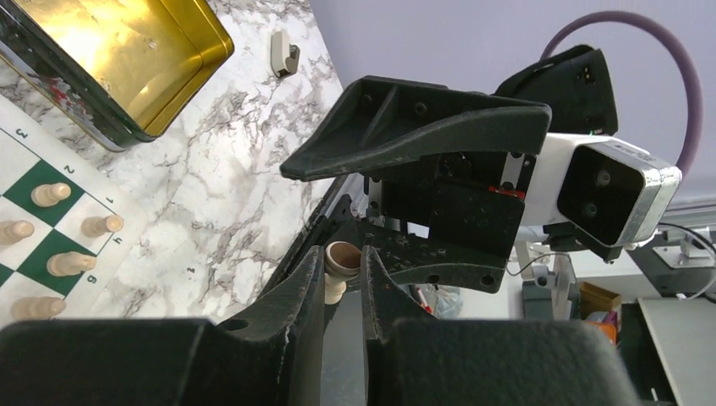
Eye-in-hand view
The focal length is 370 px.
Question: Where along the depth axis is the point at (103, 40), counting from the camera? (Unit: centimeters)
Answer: 32.3 centimeters

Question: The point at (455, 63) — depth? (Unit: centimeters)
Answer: 71.3 centimeters

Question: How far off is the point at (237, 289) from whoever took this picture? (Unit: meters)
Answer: 0.430 meters

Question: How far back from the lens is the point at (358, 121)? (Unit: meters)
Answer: 0.187 meters

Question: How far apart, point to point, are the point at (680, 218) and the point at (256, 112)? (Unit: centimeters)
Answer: 84.8 centimeters

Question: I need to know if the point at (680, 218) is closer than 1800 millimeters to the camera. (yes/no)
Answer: Yes

